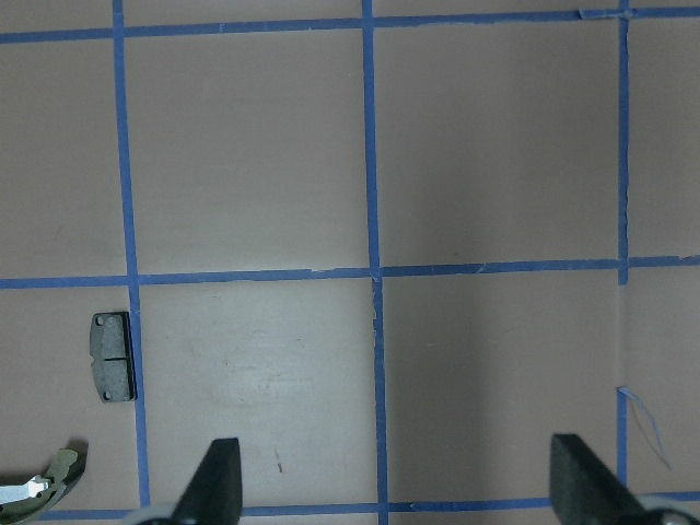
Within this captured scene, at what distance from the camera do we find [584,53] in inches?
19.08

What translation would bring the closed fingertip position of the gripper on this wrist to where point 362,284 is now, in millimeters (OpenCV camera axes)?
(-3, -37, 340)

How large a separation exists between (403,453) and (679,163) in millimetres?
393

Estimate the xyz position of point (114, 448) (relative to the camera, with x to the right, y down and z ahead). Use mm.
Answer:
(-241, 187, 512)

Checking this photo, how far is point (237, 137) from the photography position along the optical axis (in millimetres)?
492

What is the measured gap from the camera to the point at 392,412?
50.8cm

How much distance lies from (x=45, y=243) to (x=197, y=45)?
0.802 ft

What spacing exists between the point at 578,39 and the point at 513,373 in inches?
12.94

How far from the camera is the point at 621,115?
488 mm

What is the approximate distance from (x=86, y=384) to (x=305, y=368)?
22.0 centimetres

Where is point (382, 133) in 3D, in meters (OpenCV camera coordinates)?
(0.028, -0.126, 0.491)

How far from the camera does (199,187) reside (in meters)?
0.495

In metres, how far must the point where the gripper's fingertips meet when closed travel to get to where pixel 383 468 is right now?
0.382

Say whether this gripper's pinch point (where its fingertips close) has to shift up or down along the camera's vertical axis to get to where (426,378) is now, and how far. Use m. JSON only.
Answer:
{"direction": "down", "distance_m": 0.057}

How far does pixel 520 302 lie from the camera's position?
0.500 meters

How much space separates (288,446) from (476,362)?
207 mm

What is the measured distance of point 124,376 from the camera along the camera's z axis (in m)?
0.498

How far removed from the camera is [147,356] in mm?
506

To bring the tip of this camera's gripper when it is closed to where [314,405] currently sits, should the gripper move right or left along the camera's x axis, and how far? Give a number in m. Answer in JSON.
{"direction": "left", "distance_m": 0.051}

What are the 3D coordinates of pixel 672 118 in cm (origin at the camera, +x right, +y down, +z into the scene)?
(30.8, -14.1, 48.8)

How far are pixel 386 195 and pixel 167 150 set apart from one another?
0.217m

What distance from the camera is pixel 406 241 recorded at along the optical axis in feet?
1.632
